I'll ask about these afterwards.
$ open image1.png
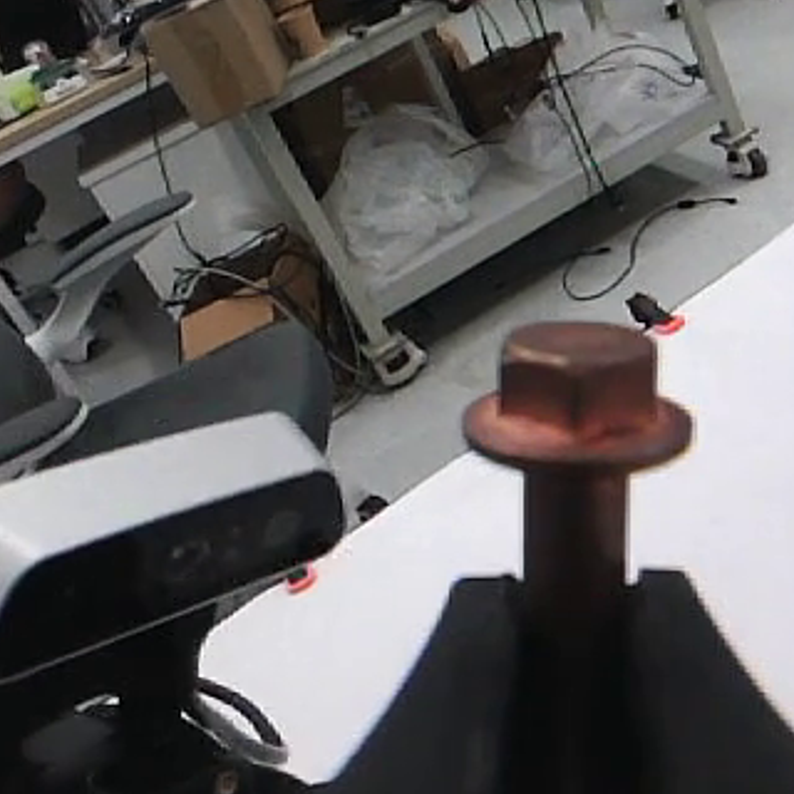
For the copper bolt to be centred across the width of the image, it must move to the left.
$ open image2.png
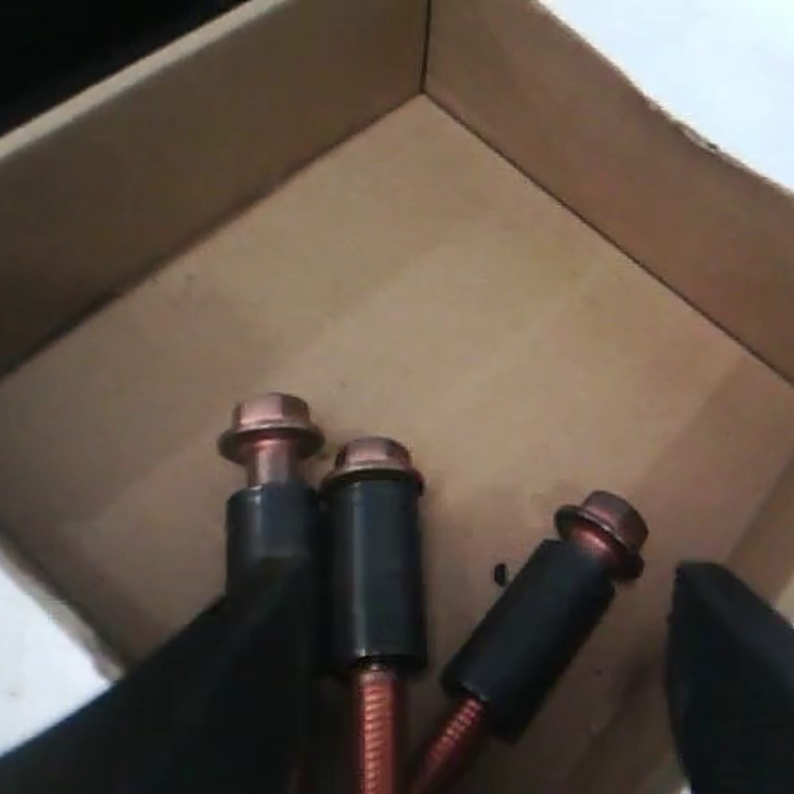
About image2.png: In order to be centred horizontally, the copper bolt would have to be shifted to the right.
